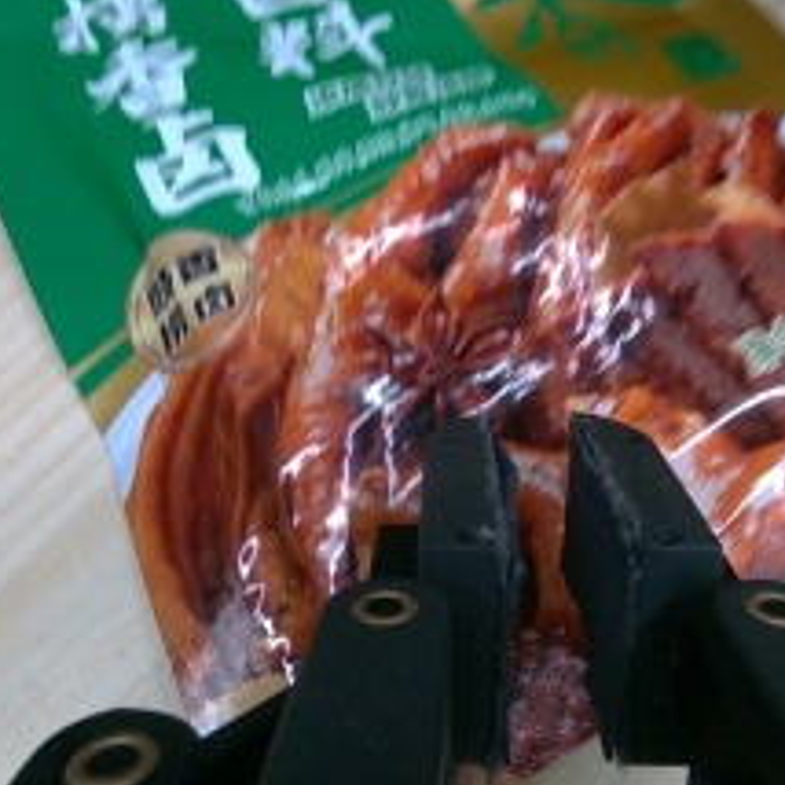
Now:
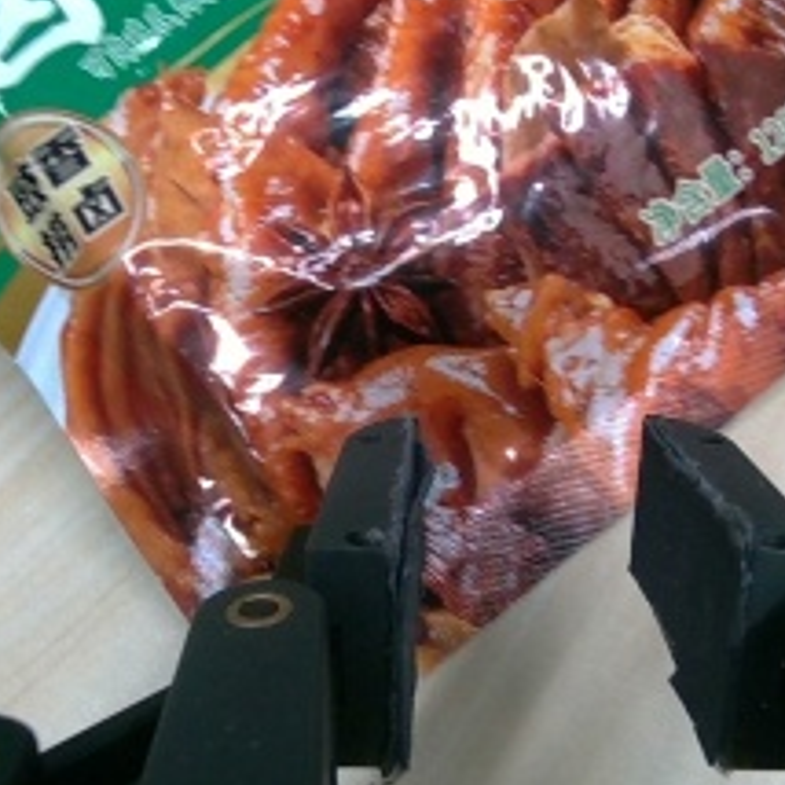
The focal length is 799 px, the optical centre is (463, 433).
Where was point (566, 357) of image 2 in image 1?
hidden
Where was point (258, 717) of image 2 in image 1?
on the gripper
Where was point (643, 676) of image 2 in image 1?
out of view
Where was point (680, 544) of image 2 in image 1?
on the gripper
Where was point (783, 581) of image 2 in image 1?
on the gripper
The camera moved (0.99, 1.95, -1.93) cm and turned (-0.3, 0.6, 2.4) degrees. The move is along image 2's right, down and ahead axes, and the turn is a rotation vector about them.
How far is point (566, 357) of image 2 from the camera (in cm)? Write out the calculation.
Match in image 1: hidden, so can't triangulate
Depth by eye ≈ 13.9 cm
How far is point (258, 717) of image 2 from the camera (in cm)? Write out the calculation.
Match in image 1: it moves with the camera, so can't triangulate
Depth by eye ≈ 5.8 cm
